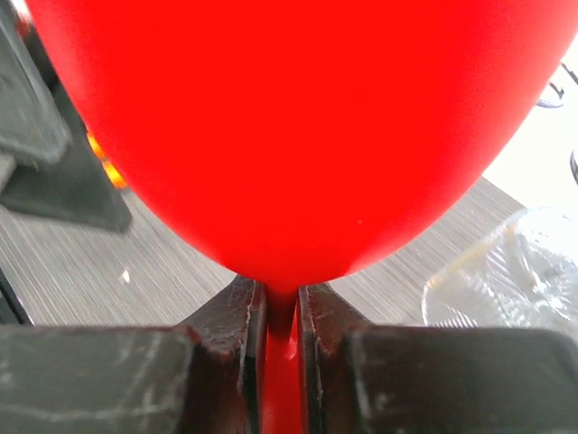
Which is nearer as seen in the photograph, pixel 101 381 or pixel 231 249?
pixel 101 381

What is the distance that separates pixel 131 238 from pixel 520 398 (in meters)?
0.50

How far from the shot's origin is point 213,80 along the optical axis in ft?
0.20

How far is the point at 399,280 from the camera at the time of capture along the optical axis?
526mm

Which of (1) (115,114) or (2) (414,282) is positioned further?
(2) (414,282)

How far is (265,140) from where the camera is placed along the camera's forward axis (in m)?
0.07

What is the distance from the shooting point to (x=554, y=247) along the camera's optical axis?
153 millimetres

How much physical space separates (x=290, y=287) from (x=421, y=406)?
0.07m

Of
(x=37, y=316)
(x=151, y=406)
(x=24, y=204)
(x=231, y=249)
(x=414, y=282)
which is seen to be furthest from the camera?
(x=414, y=282)

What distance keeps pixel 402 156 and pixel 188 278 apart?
0.43m

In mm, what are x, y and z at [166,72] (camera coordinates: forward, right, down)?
(60, -19, -22)

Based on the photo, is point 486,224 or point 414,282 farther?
point 486,224

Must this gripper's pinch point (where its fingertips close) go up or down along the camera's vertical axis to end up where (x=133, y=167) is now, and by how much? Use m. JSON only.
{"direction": "up", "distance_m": 0.027}

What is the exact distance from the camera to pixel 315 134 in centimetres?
6.4

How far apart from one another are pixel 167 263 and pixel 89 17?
1.441 feet

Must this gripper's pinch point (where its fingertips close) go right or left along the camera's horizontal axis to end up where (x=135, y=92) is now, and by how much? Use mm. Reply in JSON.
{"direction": "left", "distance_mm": 23}

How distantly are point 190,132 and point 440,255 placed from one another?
1.843 ft

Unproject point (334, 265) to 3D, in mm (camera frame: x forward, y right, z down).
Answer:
(89, 10, 11)

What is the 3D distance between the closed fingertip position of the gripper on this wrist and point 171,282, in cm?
34.1

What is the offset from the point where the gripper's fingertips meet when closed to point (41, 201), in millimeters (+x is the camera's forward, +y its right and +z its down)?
(70, -137, -26)

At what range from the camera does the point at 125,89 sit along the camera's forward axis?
6.5cm

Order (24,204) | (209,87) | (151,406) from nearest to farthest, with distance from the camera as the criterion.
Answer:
(151,406), (209,87), (24,204)

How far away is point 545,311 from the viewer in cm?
15.5

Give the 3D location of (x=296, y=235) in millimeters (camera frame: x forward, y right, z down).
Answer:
(81, 2, 4)

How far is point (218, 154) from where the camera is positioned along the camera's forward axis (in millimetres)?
69

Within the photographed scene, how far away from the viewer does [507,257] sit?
16.6 cm

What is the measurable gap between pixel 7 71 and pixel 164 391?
16.9cm
